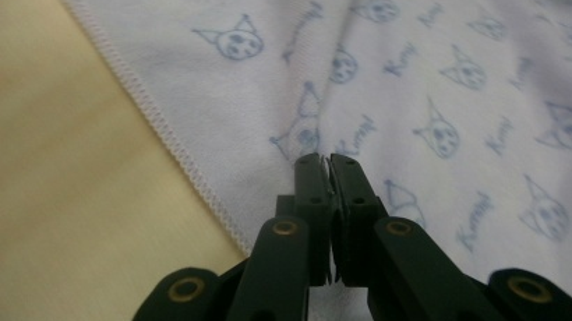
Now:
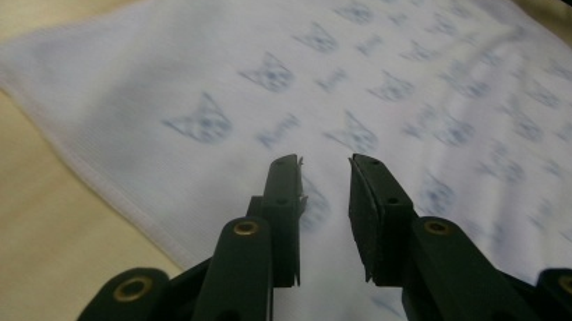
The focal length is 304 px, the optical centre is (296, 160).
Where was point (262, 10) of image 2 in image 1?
out of view
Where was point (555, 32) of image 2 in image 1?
out of view
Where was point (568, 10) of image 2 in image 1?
out of view
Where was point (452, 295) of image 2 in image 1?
on the gripper
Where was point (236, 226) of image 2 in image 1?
on the gripper
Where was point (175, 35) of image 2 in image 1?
out of view
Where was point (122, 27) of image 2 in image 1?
out of view
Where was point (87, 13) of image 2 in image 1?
out of view
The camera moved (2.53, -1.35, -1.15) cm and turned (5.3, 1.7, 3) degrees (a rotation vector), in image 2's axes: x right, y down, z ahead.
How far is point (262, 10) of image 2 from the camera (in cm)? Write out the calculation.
Match in image 1: out of view, so can't triangulate
Estimated depth: about 21.3 cm
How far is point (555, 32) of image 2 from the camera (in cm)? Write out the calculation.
Match in image 1: out of view, so can't triangulate
Estimated depth: about 31.5 cm
